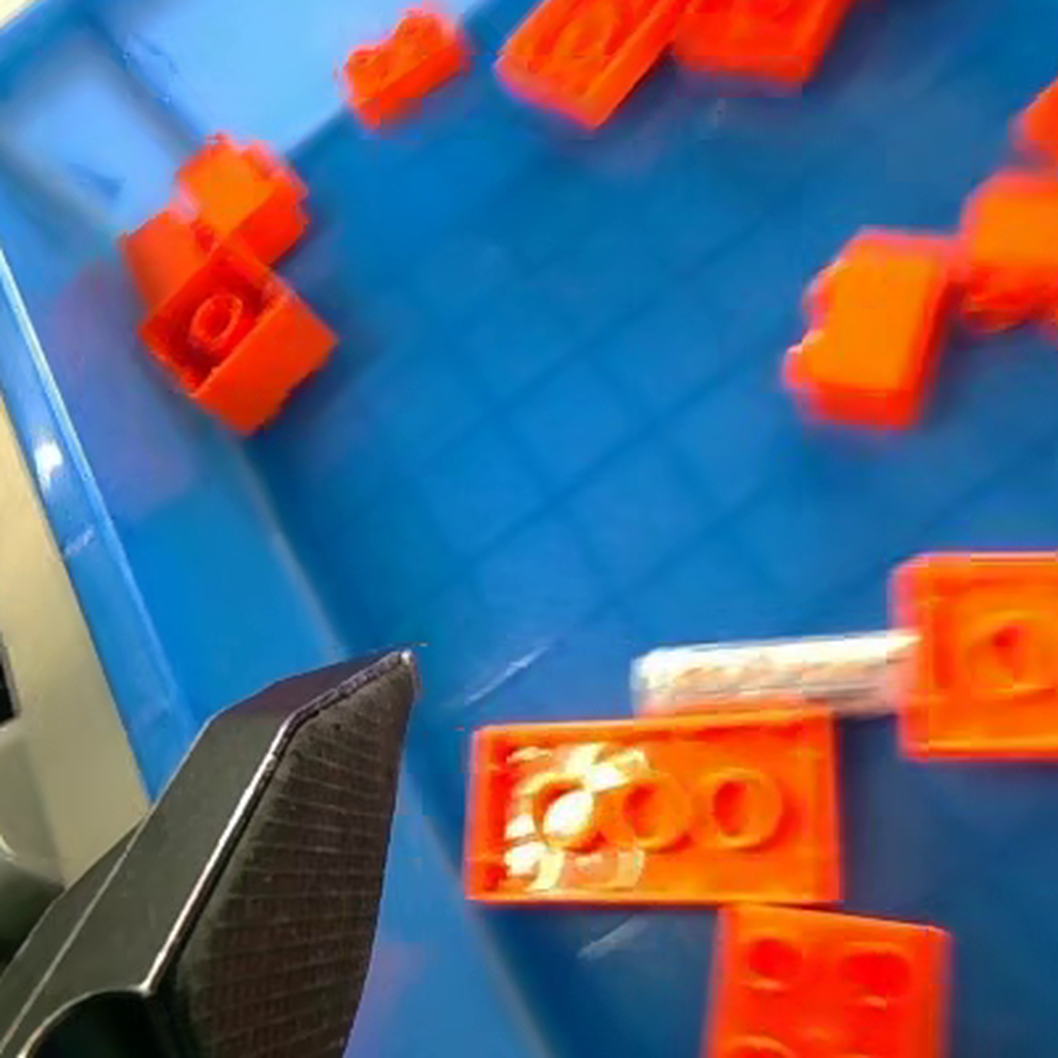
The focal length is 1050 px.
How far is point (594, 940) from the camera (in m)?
0.173
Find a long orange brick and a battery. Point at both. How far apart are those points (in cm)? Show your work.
Long orange brick: at (655, 811), depth ≈ 17.1 cm
Battery: at (766, 674), depth ≈ 17.1 cm
Offset in the image plane ≈ 2.9 cm
Depth offset = 17.1 − 17.1 = 0.0 cm
Straight-line distance = √(offset in the image plane² + depth offset²) = √(2.9² + 0.0²) = 2.9 cm
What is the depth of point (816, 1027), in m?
0.145
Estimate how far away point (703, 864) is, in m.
0.166
